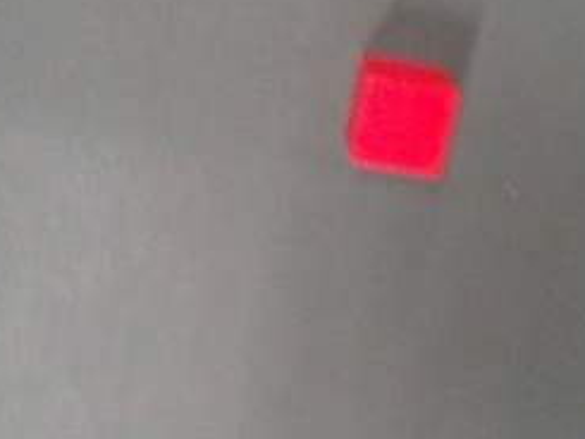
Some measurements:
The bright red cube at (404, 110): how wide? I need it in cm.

3.9cm

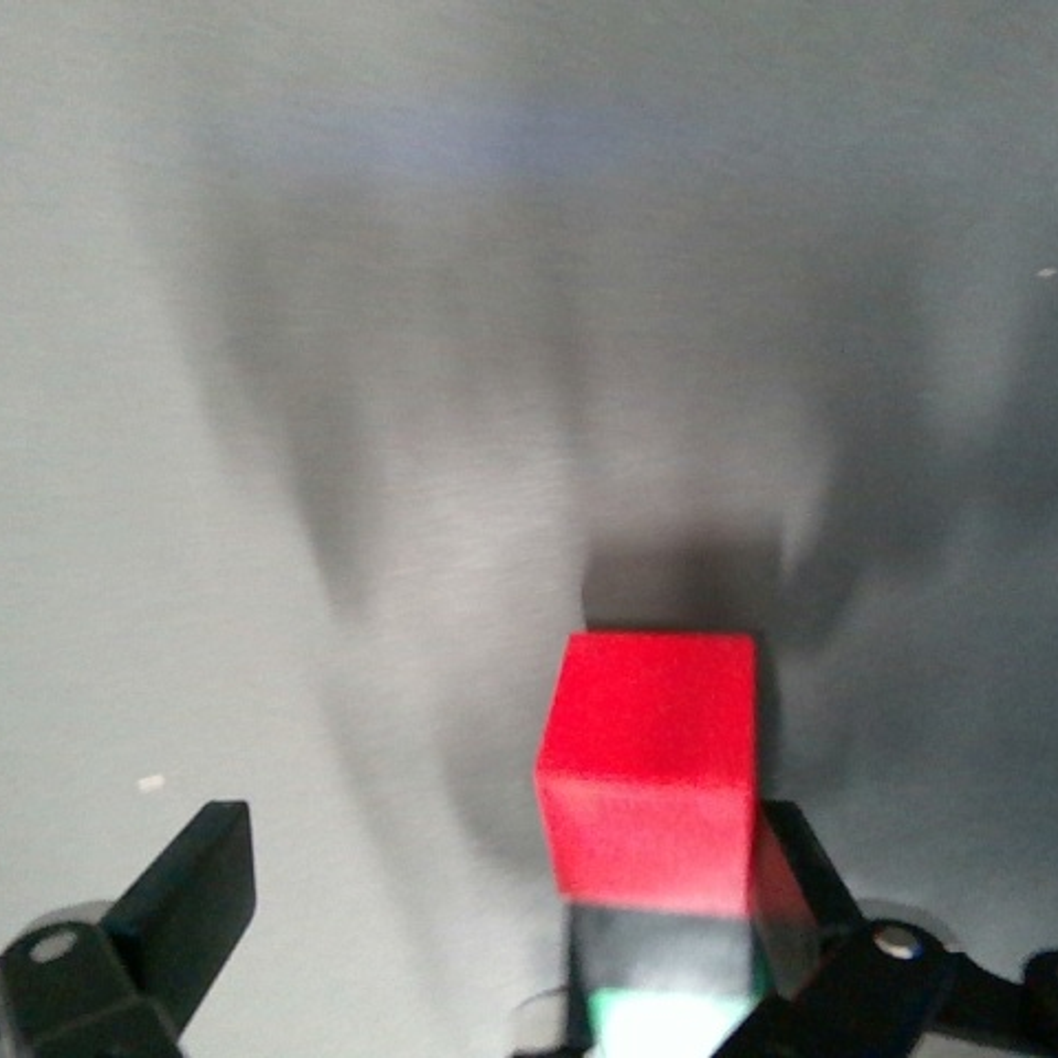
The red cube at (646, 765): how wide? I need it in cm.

3.4cm

